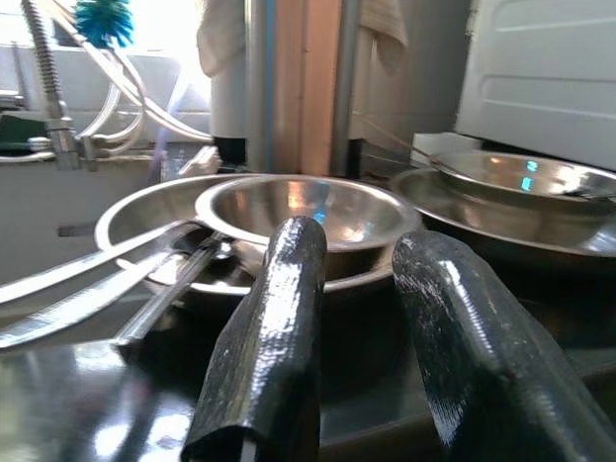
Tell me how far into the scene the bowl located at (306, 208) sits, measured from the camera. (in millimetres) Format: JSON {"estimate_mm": 269}
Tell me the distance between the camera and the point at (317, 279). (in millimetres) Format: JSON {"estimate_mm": 79}
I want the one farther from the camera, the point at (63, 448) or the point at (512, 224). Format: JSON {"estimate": "point at (512, 224)"}
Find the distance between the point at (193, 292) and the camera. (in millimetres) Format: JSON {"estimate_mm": 171}
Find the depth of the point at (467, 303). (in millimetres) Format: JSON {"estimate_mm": 66}
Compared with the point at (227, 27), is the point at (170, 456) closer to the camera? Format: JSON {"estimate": true}
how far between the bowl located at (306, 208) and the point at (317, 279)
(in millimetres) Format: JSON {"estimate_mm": 192}
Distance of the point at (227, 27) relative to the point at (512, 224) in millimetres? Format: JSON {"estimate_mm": 369}
